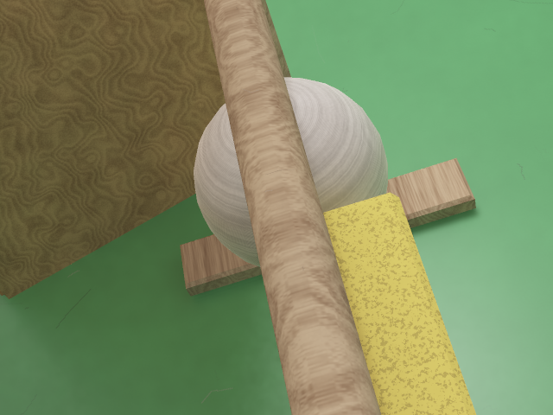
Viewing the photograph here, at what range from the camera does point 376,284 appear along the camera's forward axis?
21.3cm

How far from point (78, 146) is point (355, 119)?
0.692ft

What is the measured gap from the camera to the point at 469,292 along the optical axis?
1.331ft

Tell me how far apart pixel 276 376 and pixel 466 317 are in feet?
0.32

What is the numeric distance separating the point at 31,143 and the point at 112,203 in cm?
6.8

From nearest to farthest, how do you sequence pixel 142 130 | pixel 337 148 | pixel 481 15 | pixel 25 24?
pixel 337 148 < pixel 25 24 < pixel 142 130 < pixel 481 15

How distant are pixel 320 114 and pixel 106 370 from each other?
0.773 ft

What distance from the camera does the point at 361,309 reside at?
0.21 meters

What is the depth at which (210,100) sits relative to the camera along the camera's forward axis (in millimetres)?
449

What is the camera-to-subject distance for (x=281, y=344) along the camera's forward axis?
0.596 feet

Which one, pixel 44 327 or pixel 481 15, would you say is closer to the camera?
pixel 44 327

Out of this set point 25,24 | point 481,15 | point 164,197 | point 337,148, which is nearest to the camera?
point 337,148

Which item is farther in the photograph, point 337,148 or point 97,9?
point 97,9

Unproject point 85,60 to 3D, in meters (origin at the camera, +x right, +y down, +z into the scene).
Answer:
(-0.093, -0.071, 0.397)

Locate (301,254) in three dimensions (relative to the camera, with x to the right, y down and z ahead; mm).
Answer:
(6, 11, 190)

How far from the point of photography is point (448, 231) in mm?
430

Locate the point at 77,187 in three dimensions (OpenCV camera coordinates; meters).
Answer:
(-0.109, -0.011, 0.447)

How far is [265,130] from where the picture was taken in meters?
0.22

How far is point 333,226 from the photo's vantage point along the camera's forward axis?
0.23 meters

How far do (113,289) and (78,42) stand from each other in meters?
0.15

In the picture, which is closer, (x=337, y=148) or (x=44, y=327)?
(x=337, y=148)

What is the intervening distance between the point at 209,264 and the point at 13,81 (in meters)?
0.14

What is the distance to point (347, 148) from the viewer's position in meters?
0.26
